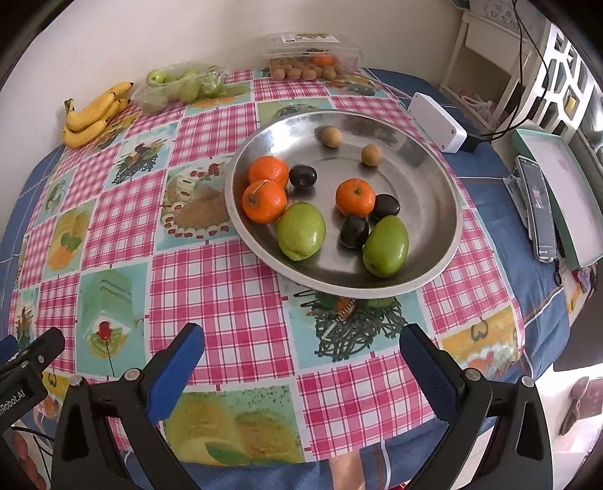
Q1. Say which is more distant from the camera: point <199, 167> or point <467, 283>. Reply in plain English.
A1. Given point <199, 167> and point <467, 283>, the farther one from the lens is point <199, 167>.

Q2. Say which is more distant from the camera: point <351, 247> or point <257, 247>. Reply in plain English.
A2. Given point <351, 247> and point <257, 247>, the farther one from the lens is point <351, 247>.

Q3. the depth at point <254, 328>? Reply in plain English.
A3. Relative to the camera, point <254, 328> sits at a depth of 0.169 meters.

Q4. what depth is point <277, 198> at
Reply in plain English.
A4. Point <277, 198> appears at a camera distance of 0.173 meters.

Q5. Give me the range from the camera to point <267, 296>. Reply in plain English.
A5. Relative to the camera, point <267, 296> sits at a depth of 0.180 meters.

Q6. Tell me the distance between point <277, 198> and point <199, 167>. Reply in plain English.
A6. The vector from point <277, 198> to point <199, 167> has a length of 0.135 meters.

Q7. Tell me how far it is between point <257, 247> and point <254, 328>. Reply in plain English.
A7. The real-world distance between point <257, 247> and point <254, 328> is approximately 0.062 meters.

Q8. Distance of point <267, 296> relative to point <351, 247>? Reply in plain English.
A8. The distance from point <351, 247> to point <267, 296> is 0.080 meters.

